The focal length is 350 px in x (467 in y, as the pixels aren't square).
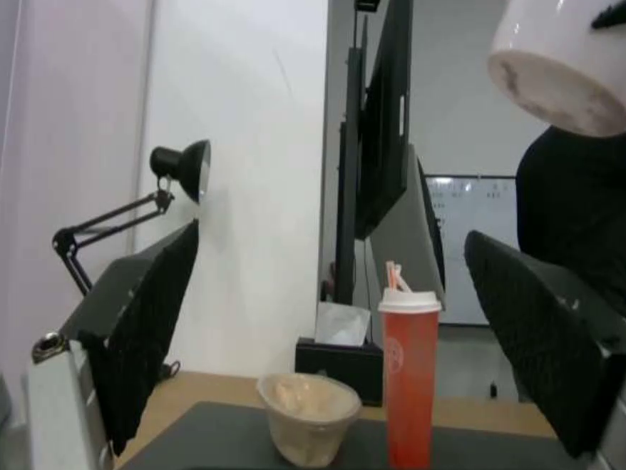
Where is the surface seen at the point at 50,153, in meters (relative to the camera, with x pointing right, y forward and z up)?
(-0.772, 0.989, 0.179)

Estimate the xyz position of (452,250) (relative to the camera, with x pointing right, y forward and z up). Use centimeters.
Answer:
(121.0, 302.0, -10.3)

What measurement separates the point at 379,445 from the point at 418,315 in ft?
0.65

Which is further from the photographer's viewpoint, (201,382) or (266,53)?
(266,53)

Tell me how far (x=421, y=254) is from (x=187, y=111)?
1.42 metres

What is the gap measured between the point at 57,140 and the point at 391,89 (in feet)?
3.20

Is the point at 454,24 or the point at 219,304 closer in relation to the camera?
the point at 219,304

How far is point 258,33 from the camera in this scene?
1.02m

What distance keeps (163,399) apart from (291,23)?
825 millimetres

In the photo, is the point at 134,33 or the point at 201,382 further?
the point at 134,33

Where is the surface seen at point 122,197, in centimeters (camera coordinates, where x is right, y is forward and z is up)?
(-54.2, 97.0, 8.1)

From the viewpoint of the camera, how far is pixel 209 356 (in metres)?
0.94

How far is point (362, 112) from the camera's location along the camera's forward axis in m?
1.25

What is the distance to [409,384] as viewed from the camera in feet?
1.57

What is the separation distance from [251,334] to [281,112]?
1.575ft

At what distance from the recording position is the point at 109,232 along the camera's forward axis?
0.80 metres

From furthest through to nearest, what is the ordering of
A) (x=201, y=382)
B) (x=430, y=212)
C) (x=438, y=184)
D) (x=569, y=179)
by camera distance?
(x=438, y=184), (x=430, y=212), (x=569, y=179), (x=201, y=382)

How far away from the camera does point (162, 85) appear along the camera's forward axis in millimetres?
1021

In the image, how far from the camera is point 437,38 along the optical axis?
323.6 cm

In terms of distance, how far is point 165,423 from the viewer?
1.899 feet

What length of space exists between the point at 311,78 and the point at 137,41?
522 mm

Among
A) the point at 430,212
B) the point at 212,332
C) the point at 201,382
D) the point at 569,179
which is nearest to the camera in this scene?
the point at 201,382

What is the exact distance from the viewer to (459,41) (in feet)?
10.56
